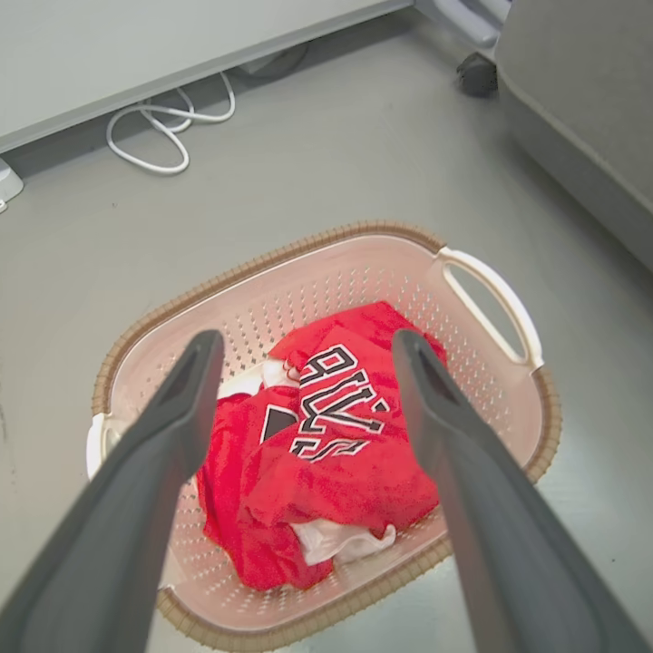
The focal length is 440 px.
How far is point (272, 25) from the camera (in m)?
0.599
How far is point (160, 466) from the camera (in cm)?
7.2
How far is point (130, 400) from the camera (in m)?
0.329
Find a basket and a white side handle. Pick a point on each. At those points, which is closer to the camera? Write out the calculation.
Basket: pixel (372, 261), depth ≈ 39.1 cm
White side handle: pixel (453, 259), depth ≈ 34.0 cm
Depths: 34.0 < 39.1
Answer: white side handle
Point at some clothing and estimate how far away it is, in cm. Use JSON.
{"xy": [311, 459], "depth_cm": 32.9}
